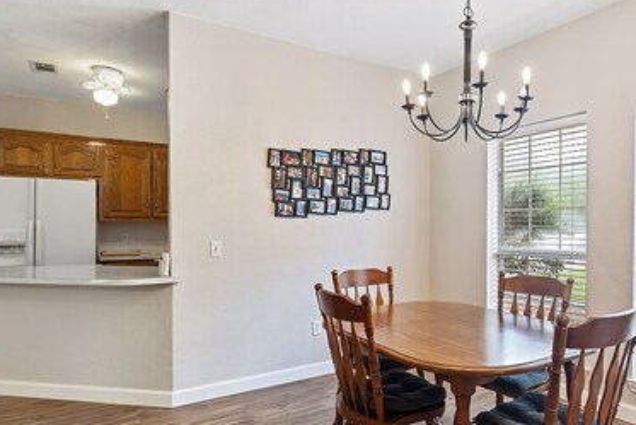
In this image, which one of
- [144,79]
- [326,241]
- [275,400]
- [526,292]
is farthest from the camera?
[144,79]

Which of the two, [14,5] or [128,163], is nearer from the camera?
[14,5]

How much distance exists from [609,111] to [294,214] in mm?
2474

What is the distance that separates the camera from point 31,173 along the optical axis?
530cm

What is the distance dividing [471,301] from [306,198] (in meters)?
1.76

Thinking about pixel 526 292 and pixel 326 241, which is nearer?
pixel 526 292

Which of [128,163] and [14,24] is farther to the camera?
[128,163]

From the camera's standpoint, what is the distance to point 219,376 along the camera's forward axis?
3.44 m

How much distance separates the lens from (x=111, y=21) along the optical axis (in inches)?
141

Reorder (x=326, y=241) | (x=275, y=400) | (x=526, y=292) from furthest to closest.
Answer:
(x=326, y=241), (x=275, y=400), (x=526, y=292)

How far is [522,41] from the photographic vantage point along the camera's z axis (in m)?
3.38

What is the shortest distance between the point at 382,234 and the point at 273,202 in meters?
1.11

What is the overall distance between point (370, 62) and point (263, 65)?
104 cm

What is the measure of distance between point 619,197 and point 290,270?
254 cm

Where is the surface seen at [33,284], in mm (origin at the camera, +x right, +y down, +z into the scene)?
(-1935, 517, 3436)

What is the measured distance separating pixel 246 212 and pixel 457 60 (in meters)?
2.32

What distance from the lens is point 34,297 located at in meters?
3.62

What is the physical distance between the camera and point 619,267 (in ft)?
8.54

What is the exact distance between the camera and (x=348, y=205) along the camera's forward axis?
13.0 ft

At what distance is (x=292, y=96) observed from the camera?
3.77 metres

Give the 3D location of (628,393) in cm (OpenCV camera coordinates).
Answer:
(204, 119, 253)

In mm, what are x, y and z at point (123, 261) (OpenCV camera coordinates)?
(-2106, 577, 5352)

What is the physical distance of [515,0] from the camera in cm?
280
